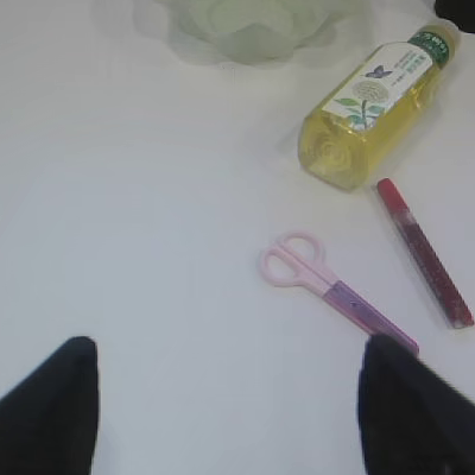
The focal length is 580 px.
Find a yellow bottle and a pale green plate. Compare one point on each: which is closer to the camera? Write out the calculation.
Yellow bottle: pixel (372, 97), depth ≈ 44.4 cm
Pale green plate: pixel (254, 4), depth ≈ 62.8 cm
Depths: 44.4 < 62.8
Answer: yellow bottle
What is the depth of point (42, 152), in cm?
48.2
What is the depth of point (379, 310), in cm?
40.0
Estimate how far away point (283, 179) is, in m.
0.47
